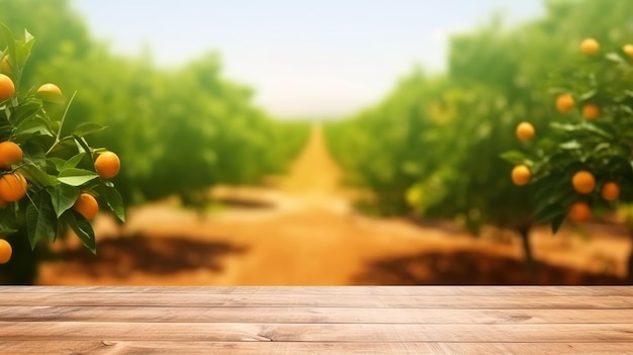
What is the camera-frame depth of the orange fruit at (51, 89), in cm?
113.9
